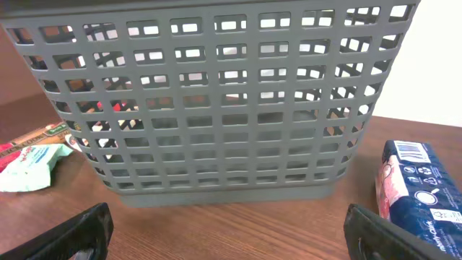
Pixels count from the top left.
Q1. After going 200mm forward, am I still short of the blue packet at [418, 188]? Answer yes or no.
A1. No

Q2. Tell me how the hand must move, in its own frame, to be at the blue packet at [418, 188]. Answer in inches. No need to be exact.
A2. 8in right, 3in down, 5in forward

